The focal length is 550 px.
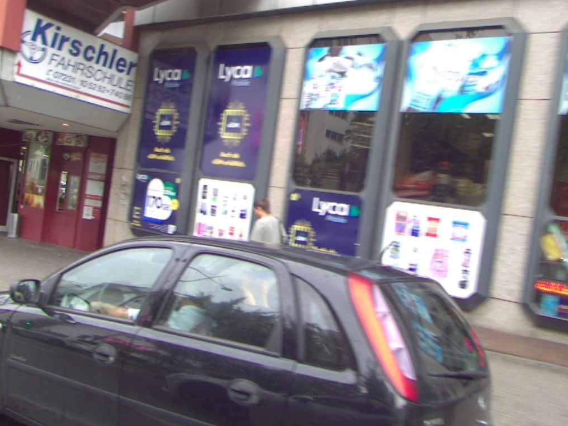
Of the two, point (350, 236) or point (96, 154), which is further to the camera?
point (96, 154)

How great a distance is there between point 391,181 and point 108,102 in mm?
6538

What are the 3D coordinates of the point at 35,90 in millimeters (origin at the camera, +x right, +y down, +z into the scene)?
(-4558, -2154, 10429)

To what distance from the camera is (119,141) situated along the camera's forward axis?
12.4 m

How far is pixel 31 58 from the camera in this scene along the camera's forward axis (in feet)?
33.7

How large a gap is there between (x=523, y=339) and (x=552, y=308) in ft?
1.82

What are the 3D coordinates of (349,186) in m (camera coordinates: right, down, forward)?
(1.06, -0.41, 8.80)

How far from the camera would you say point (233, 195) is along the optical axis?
10122mm

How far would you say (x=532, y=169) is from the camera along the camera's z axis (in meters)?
7.21

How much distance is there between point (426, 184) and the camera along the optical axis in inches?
316

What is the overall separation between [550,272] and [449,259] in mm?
1430

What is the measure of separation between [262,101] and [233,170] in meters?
1.31

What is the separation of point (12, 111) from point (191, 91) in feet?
11.7

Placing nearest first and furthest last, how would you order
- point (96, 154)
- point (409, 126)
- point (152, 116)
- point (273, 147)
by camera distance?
point (409, 126) → point (273, 147) → point (152, 116) → point (96, 154)

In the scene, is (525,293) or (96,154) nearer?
(525,293)

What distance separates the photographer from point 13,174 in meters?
16.5

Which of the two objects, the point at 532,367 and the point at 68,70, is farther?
the point at 68,70

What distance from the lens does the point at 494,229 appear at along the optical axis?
733cm

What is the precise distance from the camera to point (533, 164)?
7.23 meters

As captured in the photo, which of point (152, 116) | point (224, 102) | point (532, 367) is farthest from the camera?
point (152, 116)

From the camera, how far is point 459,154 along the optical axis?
34.8 ft

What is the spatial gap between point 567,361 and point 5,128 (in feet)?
48.9

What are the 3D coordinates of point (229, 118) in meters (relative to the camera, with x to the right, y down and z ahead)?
(-1.00, -1.67, 10.32)
